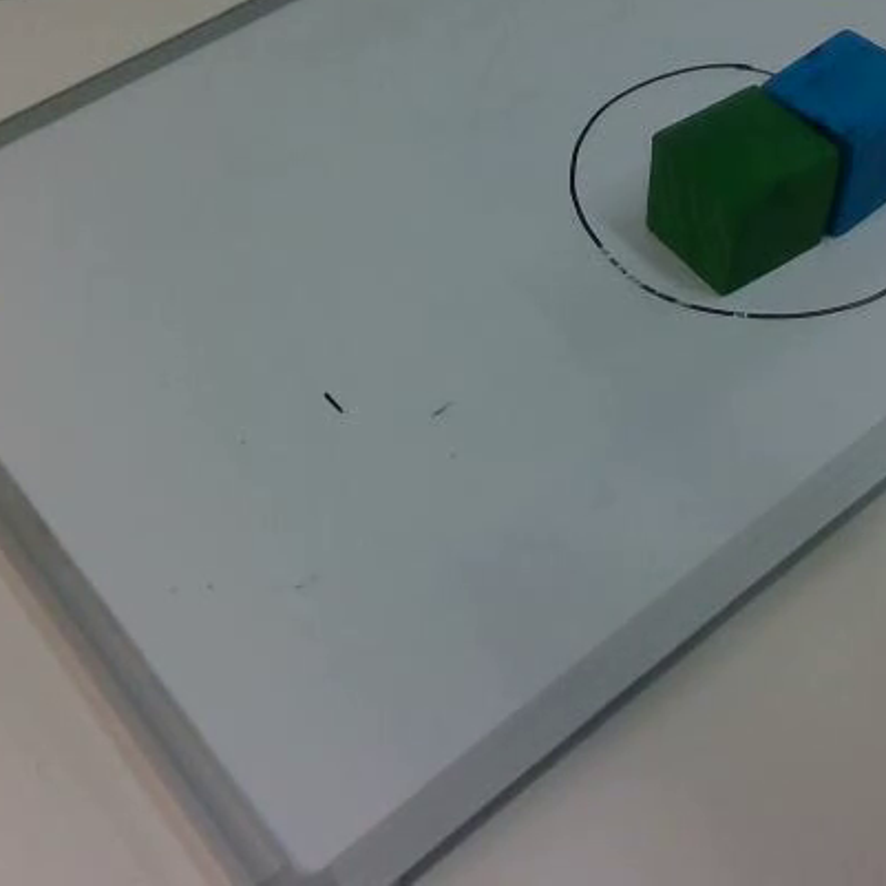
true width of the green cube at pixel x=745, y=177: 7.3cm.
